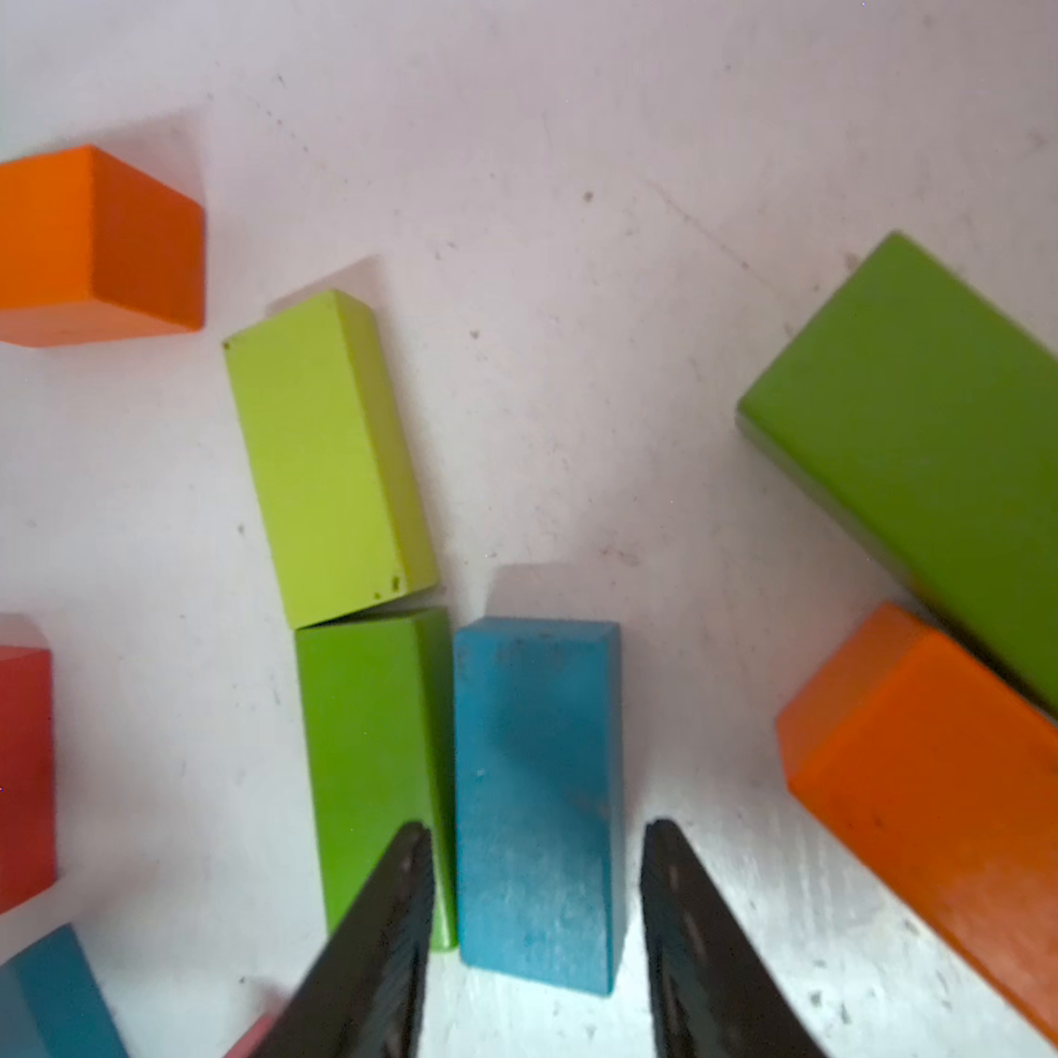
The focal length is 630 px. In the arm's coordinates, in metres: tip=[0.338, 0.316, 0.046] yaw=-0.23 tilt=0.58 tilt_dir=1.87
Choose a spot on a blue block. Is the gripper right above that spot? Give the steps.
Blue block: pixel (539, 672)
Going straight down, the gripper lands at: (581, 800)
Error right in the picture ≈ -0.008 m
Error up in the picture ≈ 0.021 m
Picture right, in the arm's axes = (cos(yaw), sin(yaw)) = (cos(-0.23), sin(-0.23)) = (0.974, -0.228)
Picture up, in the arm's axes = (-sin(yaw), cos(yaw)) = (0.228, 0.974)
Move = error right * picture right + error up * picture up = -0.008 * (0.974, -0.228) + 0.021 * (0.228, 0.974) = (-0.003, 0.022) m
Target = tip + move = (0.338, 0.316) + (-0.003, 0.022) = (0.335, 0.338) m
Length of the move = sqrt((-0.003)^2 + 0.022^2) = 0.022 m
Lined up (within 0.02 m)? 0.022 >= 0.02, so no
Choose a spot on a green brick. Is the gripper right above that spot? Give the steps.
Green brick: pixel (1042, 520)
Going straight down, the gripper lands at: (581, 800)
Error right in the picture ≈ 0.065 m
Error up in the picture ≈ 0.047 m
Picture right, in the arm's axes = (cos(yaw), sin(yaw)) = (cos(-0.23), sin(-0.23)) = (0.974, -0.228)
Picture up, in the arm's axes = (-sin(yaw), cos(yaw)) = (0.228, 0.974)
Move = error right * picture right + error up * picture up = 0.065 * (0.974, -0.228) + 0.047 * (0.228, 0.974) = (0.074, 0.031) m
Target = tip + move = (0.338, 0.316) + (0.074, 0.031) = (0.412, 0.347) m
Length of the move = sqrt(0.074^2 + 0.031^2) = 0.080 m
Lined up (within 0.02 m)? 0.080 >= 0.02, so no
